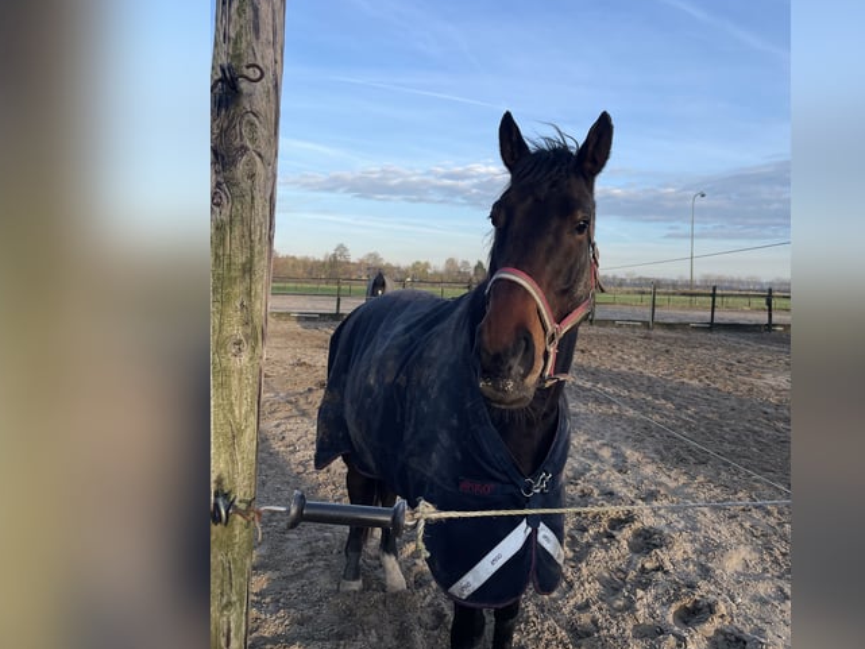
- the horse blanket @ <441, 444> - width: 1.15 m
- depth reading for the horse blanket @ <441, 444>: 2.25 m
